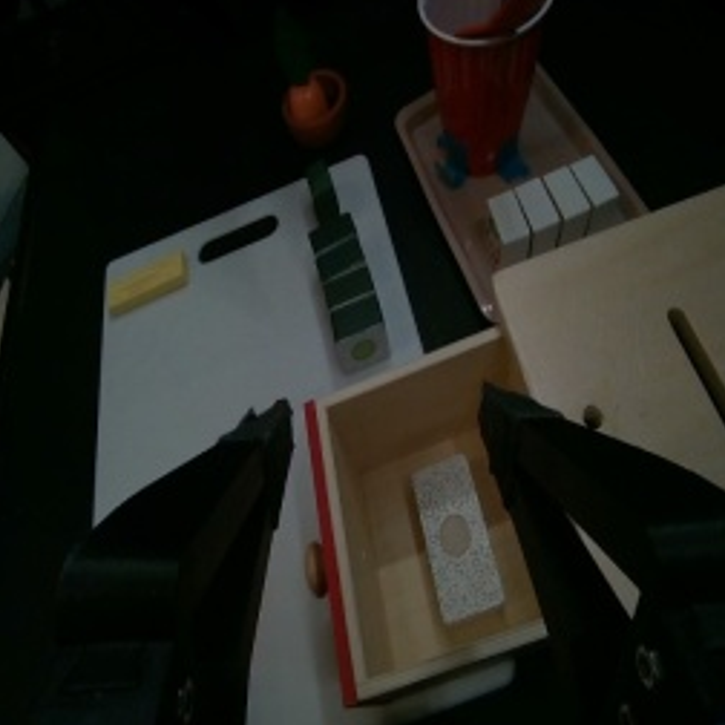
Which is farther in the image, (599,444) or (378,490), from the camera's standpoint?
(378,490)

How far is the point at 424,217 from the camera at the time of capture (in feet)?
1.322

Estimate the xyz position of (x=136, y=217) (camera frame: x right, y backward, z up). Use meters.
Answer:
(-0.238, -0.472, 0.115)

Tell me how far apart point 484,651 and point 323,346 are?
21.6cm

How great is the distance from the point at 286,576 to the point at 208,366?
15.1 centimetres

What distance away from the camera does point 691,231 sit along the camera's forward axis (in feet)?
0.755

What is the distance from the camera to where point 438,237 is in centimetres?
39.1

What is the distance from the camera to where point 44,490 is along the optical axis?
1.158 feet

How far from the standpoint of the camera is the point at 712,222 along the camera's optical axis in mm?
230

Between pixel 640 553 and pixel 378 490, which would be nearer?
pixel 640 553

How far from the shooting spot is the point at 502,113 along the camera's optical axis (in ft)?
1.229

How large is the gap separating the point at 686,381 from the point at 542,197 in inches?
7.42

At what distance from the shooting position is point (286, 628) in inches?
11.07

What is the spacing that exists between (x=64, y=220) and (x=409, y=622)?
480mm

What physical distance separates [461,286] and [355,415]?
0.154m

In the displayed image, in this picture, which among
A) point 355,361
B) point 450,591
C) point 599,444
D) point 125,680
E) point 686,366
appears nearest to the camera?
point 125,680

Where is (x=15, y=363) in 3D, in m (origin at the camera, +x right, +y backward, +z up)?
(-0.320, -0.415, -0.001)

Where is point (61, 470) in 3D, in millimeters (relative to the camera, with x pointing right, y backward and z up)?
(-239, -358, -64)

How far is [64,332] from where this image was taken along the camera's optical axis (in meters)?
0.421

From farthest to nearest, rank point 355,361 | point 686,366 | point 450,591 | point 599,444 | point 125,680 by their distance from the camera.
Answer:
point 355,361 → point 450,591 → point 686,366 → point 599,444 → point 125,680

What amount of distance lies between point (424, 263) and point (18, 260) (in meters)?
0.426

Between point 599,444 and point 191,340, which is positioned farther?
point 191,340

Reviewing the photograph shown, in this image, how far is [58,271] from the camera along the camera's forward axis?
457 mm
